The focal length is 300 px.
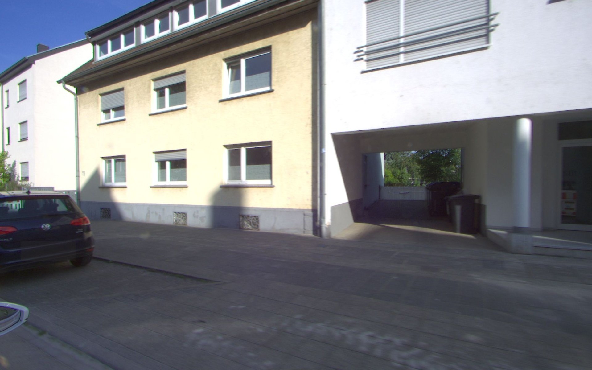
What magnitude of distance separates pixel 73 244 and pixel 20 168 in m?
23.9

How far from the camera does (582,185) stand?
9208 millimetres

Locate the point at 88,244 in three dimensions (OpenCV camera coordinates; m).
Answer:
(-3.81, 0.94, 5.53)

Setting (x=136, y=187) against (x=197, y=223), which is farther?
(x=136, y=187)

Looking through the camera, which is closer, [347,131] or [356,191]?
[347,131]

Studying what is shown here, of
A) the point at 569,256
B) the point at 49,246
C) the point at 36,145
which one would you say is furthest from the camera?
the point at 36,145

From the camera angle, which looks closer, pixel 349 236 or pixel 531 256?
pixel 531 256

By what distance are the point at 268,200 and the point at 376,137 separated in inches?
211

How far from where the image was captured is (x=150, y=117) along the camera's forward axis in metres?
12.0

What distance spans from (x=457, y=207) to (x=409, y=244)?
2568 mm

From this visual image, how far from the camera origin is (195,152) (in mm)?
10733

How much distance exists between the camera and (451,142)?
11.0 meters

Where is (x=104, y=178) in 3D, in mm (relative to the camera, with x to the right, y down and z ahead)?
(-8827, -547, 13922)

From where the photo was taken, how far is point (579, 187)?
30.4 ft

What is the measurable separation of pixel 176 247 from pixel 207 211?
134 inches

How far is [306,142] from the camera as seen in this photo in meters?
8.49

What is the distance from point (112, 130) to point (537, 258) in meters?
15.2

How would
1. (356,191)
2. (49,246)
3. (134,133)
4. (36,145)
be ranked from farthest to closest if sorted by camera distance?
(36,145) → (134,133) → (356,191) → (49,246)

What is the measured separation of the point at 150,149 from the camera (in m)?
12.0

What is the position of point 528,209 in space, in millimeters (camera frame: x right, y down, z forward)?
(4470, 350, 5845)

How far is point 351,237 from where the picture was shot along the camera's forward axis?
7.97m

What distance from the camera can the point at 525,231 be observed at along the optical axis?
229 inches

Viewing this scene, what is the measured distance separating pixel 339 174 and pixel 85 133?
1280 centimetres
